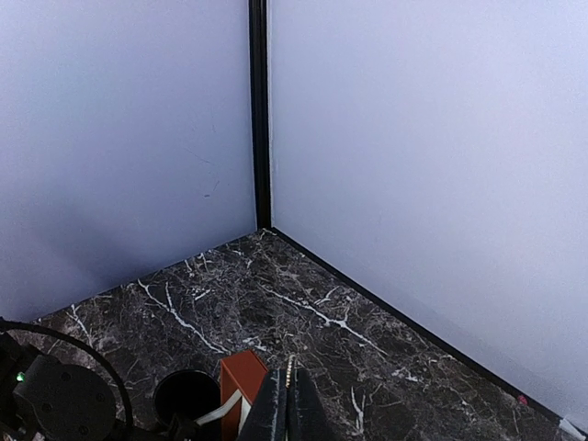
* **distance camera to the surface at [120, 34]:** 46.1cm
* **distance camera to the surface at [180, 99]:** 59.9cm
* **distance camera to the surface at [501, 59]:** 29.8cm
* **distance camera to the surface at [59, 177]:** 49.4cm
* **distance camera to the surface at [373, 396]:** 40.4cm
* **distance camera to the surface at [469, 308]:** 44.4cm
